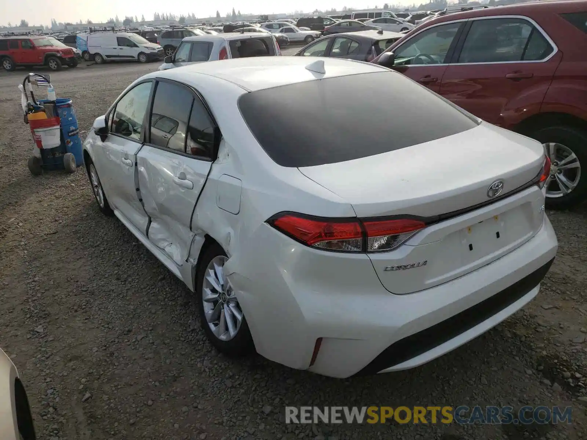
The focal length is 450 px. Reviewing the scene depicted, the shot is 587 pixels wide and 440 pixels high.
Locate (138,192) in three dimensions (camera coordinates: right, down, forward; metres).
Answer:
(-1.21, -0.21, 3.50)

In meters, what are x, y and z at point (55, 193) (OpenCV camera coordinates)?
(-3.11, -0.35, 5.88)

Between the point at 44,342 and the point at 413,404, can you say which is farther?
the point at 44,342

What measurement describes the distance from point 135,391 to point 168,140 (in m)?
1.60

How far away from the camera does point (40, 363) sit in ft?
9.30

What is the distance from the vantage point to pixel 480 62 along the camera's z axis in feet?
15.4

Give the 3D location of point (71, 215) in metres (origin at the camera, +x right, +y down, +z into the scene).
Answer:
(-2.52, -0.06, 5.12)

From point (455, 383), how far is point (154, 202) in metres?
2.27

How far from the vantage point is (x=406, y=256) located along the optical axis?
73.4 inches

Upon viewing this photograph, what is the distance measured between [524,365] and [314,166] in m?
1.67

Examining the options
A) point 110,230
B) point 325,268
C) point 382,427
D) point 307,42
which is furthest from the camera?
point 307,42

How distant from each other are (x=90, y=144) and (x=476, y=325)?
13.3 ft

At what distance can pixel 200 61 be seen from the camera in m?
10.5

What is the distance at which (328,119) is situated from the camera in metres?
2.49

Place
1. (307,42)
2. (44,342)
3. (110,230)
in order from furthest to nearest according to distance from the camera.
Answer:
1. (307,42)
2. (110,230)
3. (44,342)

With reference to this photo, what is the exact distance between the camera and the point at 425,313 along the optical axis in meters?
1.91

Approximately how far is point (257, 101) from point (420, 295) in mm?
1398

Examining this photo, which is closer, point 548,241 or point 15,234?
point 548,241

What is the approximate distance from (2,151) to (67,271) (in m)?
5.75

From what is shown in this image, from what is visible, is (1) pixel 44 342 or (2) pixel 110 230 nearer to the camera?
(1) pixel 44 342

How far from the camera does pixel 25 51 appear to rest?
23031 mm

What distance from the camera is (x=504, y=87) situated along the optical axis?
175 inches

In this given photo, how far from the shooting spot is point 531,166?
2.25 m
